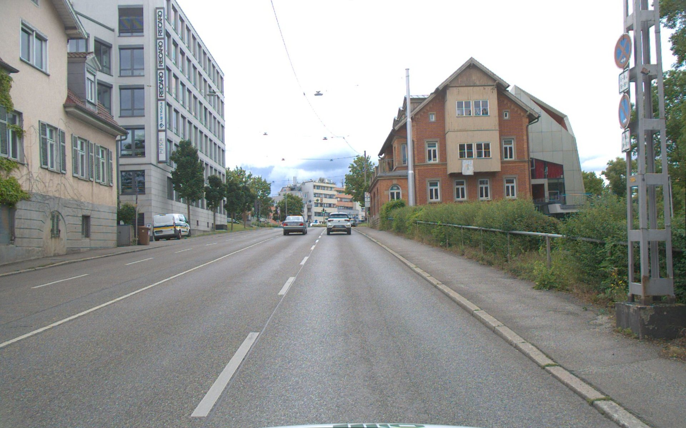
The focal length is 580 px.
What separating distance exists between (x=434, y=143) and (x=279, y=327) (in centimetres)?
4489

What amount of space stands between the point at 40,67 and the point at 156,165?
2881 cm

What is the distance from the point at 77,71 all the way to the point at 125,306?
21.4m

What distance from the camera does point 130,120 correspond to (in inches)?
1978

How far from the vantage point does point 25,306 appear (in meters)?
10.3

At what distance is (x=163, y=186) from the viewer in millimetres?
53634

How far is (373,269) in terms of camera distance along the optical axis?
1545 centimetres

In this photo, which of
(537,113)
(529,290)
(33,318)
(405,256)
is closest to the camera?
(33,318)

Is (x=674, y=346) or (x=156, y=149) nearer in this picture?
(x=674, y=346)

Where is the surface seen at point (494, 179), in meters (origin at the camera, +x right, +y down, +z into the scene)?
(12.86, -2.57, 50.80)

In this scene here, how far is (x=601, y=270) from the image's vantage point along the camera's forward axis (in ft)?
29.2

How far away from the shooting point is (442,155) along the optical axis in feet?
167

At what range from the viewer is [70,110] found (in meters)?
25.1

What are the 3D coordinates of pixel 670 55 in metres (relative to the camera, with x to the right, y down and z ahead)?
(3.58, -1.65, 6.42)

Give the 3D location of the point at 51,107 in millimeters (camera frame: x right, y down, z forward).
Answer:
(-12359, -4065, 23966)

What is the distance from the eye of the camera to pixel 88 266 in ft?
64.6

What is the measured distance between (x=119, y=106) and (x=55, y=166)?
2847cm

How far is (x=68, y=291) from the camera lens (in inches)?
491

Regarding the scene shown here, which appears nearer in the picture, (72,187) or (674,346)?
(674,346)

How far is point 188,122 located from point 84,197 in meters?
37.9

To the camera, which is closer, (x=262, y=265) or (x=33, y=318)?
(x=33, y=318)

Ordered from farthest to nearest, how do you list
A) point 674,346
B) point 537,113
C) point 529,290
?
point 537,113
point 529,290
point 674,346

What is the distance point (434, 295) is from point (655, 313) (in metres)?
4.74
